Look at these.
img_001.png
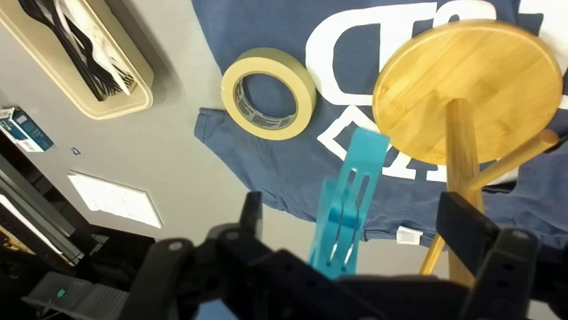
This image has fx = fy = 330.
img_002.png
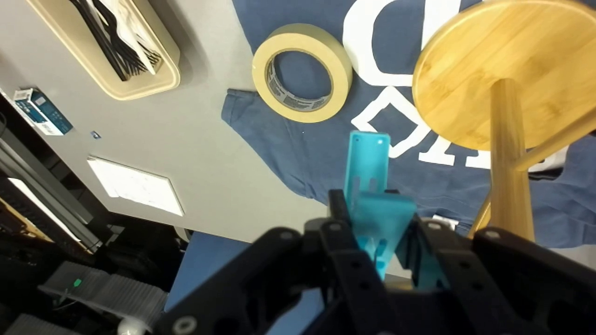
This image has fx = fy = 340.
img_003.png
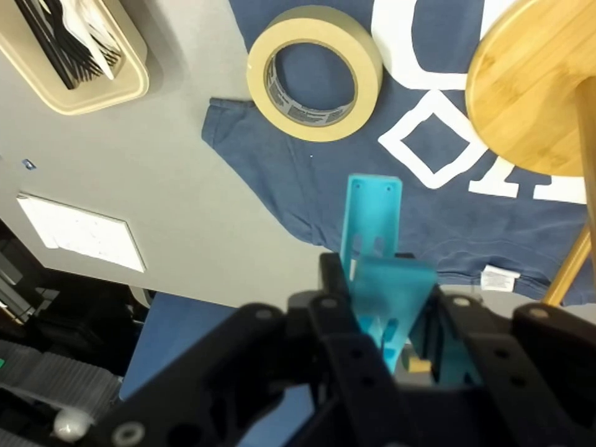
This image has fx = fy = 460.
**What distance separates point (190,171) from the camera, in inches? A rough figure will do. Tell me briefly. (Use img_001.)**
From the lens, point (190,171) is about 23 inches away.

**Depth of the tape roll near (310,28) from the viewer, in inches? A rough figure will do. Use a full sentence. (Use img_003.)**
Seen from the camera, the tape roll near (310,28) lies at a depth of 14 inches.

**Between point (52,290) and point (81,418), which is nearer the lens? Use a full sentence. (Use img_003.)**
When point (81,418) and point (52,290) are compared by distance to the camera, the closer is point (81,418).

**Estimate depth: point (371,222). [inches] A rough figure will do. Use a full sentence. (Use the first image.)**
Seen from the camera, point (371,222) lies at a depth of 20 inches.

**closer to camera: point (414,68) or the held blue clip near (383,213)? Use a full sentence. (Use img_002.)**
For point (414,68) versus the held blue clip near (383,213), closer to the camera is the held blue clip near (383,213).

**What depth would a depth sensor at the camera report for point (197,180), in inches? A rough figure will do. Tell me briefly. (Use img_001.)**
The camera sees point (197,180) at a depth of 24 inches.

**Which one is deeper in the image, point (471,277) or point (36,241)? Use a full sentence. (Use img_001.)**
Of point (36,241) and point (471,277), the more remote from the camera is point (36,241).

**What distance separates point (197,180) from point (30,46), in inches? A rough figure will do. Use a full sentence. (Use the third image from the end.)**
Measured point to point, point (197,180) and point (30,46) are 12 inches apart.

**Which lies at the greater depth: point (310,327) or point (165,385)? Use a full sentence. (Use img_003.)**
Of point (310,327) and point (165,385), the more distant from the viewpoint is point (310,327).

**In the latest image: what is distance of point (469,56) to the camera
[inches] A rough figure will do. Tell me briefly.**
Looking through the camera, point (469,56) is about 14 inches away.

